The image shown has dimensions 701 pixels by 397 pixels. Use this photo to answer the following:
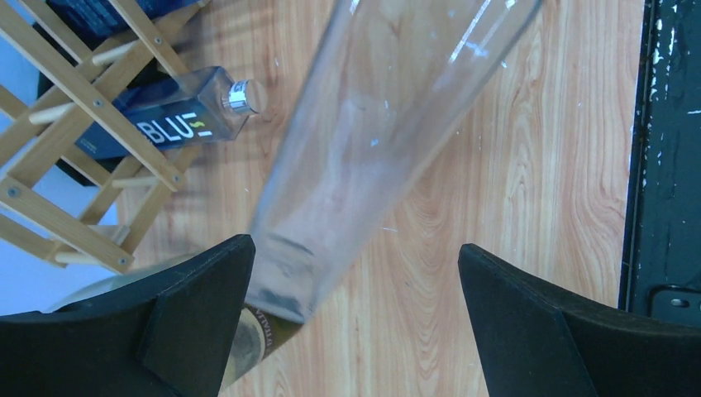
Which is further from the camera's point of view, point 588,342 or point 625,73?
point 625,73

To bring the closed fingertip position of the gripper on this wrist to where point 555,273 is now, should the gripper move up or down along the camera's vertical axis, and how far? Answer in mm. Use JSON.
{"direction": "down", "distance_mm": 46}

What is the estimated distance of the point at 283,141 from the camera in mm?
434

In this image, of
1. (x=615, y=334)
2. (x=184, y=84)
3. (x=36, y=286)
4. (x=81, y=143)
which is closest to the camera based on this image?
(x=615, y=334)

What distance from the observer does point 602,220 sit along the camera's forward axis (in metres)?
0.301

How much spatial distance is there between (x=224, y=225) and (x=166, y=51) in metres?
0.226

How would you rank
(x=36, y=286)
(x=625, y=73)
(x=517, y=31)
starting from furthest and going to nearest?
(x=36, y=286), (x=517, y=31), (x=625, y=73)

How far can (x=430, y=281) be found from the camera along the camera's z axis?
37.5 centimetres

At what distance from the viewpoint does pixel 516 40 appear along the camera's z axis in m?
0.312

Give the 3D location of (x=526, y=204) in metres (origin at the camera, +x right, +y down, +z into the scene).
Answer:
(0.155, 0.002, 0.326)

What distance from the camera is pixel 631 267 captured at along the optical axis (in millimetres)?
296

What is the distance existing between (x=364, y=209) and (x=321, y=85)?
0.148 metres

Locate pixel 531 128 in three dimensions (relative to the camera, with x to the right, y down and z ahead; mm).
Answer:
(155, -65, 316)

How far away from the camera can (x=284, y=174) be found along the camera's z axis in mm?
439

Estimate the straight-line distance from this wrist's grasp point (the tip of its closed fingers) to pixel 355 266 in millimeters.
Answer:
269

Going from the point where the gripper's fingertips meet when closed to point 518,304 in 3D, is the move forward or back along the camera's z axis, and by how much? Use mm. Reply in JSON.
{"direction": "back", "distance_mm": 55}

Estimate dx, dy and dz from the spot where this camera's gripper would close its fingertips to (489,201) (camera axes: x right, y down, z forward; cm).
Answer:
(12.7, -1.9, 19.0)

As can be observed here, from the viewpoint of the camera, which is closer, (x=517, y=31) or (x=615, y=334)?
(x=615, y=334)

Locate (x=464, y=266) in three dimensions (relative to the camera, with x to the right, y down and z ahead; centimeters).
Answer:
(4.3, 2.6, 14.2)

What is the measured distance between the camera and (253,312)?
0.379 m

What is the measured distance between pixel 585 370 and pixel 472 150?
293 millimetres

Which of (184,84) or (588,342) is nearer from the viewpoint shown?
(588,342)

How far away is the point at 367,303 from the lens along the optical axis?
0.412 metres

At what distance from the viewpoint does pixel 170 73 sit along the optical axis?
40.5cm

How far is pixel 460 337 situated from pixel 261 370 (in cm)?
29.3

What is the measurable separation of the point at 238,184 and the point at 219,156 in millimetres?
48

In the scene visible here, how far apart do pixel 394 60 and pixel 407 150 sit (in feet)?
0.299
